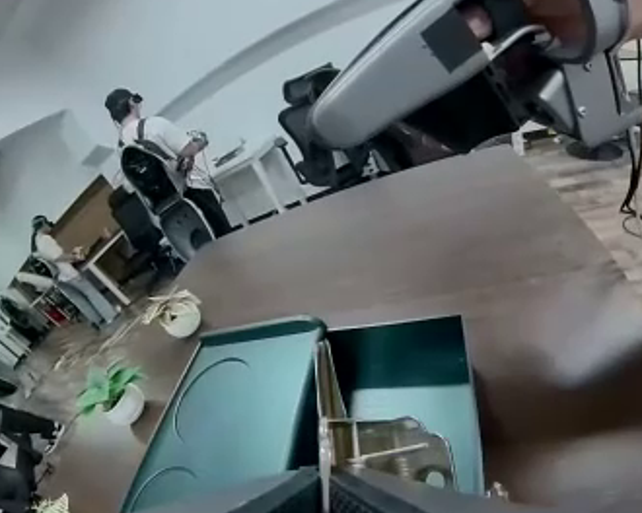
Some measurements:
### From the camera's point of view, which is nearer: the container located at <242, 407> or point <251, 121>?
The container located at <242, 407>.

### From the camera's point of view, which is nearer: point <160, 278> or point <561, 263>?
Point <561, 263>.

### From the camera's point of view, which is nearer: point <209, 442> or point <65, 238>?
Point <209, 442>.

### Give me the depth of point <220, 389>.
22.0cm.

